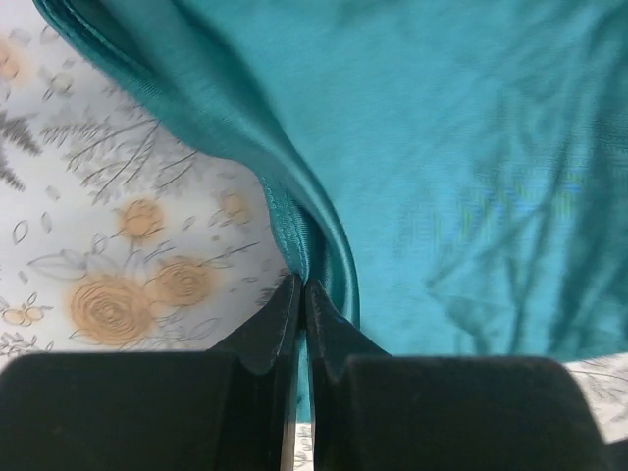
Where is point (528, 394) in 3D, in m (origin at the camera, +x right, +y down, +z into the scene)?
(0.018, 0.013, 0.031)

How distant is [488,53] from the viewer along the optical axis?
17.3 centimetres

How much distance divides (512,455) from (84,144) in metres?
0.185

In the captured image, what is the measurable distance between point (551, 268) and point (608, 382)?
13.2cm

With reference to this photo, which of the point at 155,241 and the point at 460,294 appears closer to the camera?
the point at 155,241

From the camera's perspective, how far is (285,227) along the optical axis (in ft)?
0.589

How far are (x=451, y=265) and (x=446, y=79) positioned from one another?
9.7 cm

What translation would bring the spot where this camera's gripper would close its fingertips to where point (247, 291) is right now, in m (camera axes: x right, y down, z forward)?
(-0.030, 0.010, 0.056)

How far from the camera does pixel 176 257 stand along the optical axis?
7.56 inches

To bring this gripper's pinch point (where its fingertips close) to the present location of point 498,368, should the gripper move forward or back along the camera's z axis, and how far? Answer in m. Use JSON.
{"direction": "back", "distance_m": 0.117}

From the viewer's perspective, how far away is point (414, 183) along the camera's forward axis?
0.194 meters

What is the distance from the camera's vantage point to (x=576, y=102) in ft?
0.615

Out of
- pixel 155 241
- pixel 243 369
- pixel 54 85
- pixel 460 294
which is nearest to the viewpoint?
pixel 243 369

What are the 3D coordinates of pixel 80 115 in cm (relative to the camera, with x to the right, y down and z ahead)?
(-9.5, -5.2, 16.0)

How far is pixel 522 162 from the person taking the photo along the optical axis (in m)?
0.196

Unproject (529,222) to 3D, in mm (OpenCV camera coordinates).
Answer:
(123, -9, 210)

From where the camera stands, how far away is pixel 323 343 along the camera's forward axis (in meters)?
0.082

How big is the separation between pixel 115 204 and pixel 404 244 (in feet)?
0.477

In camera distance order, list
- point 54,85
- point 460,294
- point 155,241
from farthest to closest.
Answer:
point 460,294, point 155,241, point 54,85

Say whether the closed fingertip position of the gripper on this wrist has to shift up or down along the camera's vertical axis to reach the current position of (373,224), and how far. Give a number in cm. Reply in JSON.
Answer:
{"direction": "up", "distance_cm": 2.6}

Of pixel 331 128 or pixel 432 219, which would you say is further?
pixel 432 219

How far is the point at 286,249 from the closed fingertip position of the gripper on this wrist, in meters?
0.038

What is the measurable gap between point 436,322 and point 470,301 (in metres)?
0.023

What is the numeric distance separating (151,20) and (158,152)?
5.4 centimetres

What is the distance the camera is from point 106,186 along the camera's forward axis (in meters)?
0.174

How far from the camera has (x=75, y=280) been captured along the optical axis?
0.625 feet
